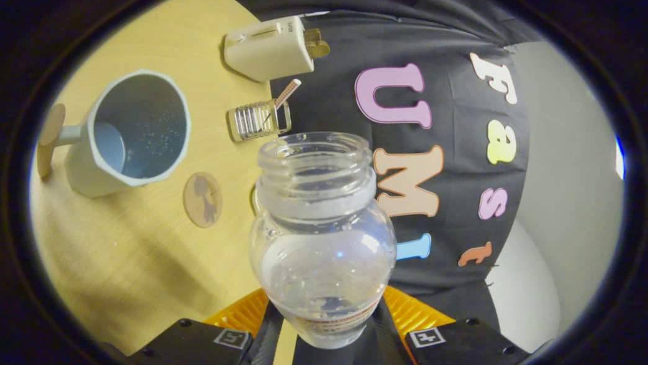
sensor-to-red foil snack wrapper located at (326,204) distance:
not found
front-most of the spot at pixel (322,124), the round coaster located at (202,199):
the round coaster located at (202,199)
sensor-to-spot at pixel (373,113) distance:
29 inches
